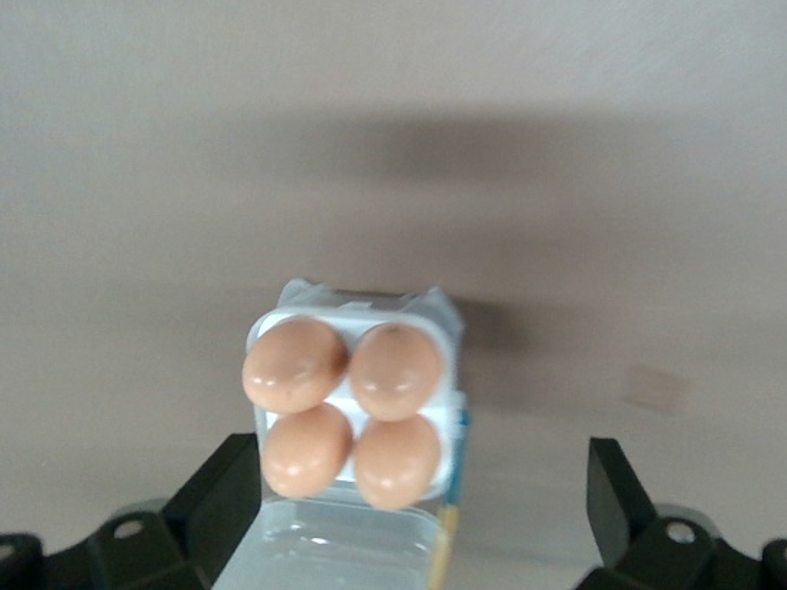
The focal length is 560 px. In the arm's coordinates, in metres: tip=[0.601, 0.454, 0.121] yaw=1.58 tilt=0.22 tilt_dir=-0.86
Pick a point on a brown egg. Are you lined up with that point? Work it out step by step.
Brown egg: at (296, 362)
Where the gripper would land: (482, 303)
Error right in the picture ≈ -0.075 m
Error up in the picture ≈ -0.011 m
Picture right, in the arm's axes = (cos(yaw), sin(yaw)) = (cos(1.58), sin(1.58)) = (-0.009, 1.000)
Picture up, in the arm's axes = (-sin(yaw), cos(yaw)) = (-1.000, -0.009)
Move = error right × picture right + error up × picture up = -0.075 × (-0.009, 1.000) + (-0.011) × (-1.000, -0.009) = (0.012, -0.075) m
New position = tip + move = (0.601, 0.454) + (0.012, -0.075) = (0.613, 0.379) m
Distance to move = √(0.012² + (-0.075)²) = 0.076 m
Lined up (within 0.02 m)? 0.076 ≥ 0.02, so no
